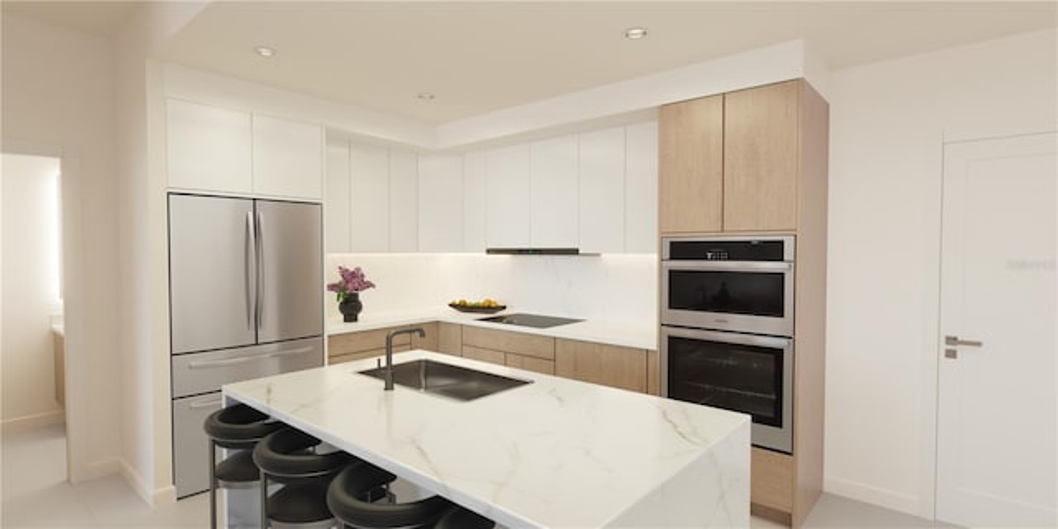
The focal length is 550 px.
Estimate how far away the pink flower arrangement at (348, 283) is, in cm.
427.3
